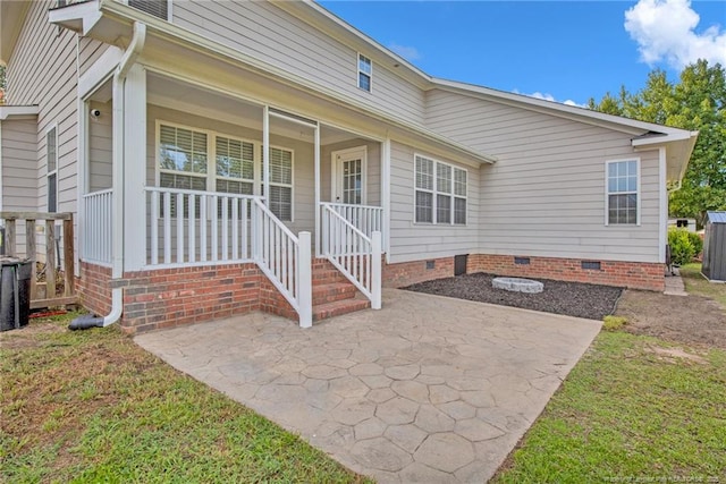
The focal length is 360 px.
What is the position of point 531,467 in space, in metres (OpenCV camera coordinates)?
(0.90, 1.21, 1.94)

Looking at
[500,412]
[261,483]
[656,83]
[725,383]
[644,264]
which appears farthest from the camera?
[656,83]

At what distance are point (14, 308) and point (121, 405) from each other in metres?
3.03

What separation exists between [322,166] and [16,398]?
22.3 feet

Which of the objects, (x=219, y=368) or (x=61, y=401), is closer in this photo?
(x=61, y=401)

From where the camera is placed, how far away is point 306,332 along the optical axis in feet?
14.3

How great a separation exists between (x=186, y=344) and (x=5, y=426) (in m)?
1.68

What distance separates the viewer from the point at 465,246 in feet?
33.7

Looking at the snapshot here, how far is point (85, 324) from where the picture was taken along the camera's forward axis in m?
4.15

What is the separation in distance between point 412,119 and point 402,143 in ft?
12.9

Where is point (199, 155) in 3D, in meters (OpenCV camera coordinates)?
(-2.90, -1.52, 6.42)

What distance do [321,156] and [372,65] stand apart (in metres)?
3.68

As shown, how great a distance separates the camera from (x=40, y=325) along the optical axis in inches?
175

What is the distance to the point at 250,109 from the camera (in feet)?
19.3

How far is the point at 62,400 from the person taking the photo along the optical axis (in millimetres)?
2572

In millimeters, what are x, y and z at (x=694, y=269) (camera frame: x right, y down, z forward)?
(11587, 951, 12680)

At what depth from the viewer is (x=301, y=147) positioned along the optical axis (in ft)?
26.6

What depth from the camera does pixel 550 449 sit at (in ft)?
6.91

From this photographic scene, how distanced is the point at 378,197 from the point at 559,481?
6.31m

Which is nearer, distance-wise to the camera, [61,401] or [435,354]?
[61,401]

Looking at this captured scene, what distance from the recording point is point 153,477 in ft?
5.93

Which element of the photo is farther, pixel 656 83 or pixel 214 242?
pixel 656 83

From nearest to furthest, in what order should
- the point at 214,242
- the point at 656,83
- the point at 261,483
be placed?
1. the point at 261,483
2. the point at 214,242
3. the point at 656,83
